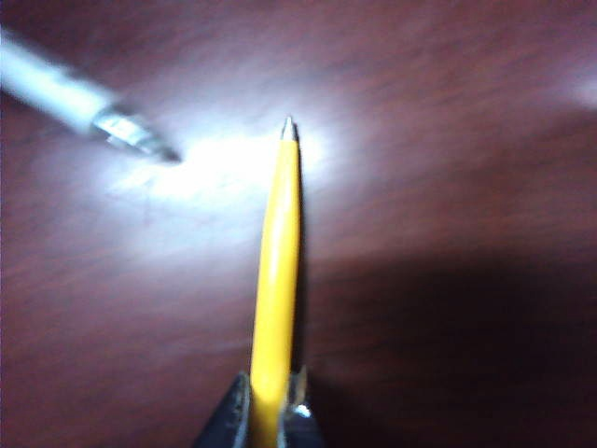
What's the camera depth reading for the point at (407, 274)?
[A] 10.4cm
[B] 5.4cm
A

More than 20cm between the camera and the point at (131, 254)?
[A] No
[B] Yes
A

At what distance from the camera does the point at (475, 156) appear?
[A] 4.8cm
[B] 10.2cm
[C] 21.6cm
B

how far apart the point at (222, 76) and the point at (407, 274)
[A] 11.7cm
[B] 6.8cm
B

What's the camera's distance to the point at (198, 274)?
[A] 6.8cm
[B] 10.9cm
B

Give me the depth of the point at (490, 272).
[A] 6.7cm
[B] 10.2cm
B

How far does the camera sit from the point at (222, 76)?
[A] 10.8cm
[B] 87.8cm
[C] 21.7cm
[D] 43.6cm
A

